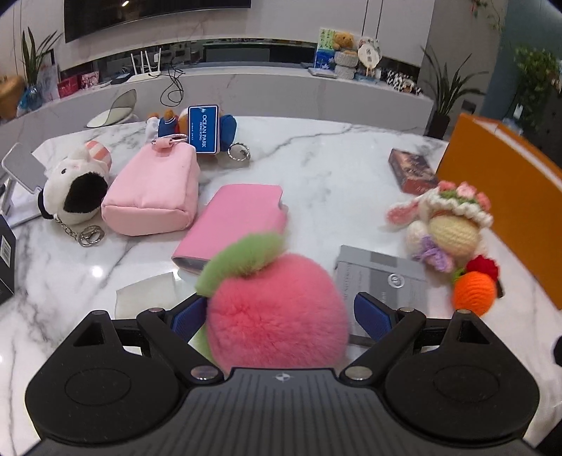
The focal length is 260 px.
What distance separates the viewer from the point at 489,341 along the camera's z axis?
6.2 cm

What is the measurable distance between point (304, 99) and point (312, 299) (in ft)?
4.718

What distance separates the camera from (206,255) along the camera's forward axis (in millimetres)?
196

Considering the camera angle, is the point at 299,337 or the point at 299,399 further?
the point at 299,337

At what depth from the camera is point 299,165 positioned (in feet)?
1.105

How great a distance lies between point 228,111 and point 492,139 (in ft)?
4.422

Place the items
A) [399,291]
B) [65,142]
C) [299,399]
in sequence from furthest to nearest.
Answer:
[65,142] > [399,291] > [299,399]

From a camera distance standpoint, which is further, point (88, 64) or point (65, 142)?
point (88, 64)

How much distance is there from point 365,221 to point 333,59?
150.7 centimetres

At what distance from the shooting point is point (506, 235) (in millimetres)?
265

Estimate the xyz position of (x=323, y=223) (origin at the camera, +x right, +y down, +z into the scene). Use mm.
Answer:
(40, -12, 261)

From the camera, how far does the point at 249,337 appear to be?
117 mm

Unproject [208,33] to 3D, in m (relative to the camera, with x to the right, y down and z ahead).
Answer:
(-0.442, -1.201, 1.165)

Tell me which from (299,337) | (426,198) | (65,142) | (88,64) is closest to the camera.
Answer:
(299,337)

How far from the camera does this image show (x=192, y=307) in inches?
4.76

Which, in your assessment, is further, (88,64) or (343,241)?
(88,64)

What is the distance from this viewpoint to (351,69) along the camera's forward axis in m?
1.286

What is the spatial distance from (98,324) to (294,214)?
21.4 cm

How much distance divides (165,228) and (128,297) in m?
0.074

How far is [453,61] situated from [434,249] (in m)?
2.072

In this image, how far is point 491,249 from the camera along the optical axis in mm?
259

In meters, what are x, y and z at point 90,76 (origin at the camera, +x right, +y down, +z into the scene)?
(-1.292, -1.066, 1.153)

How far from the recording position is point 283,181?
30.6cm
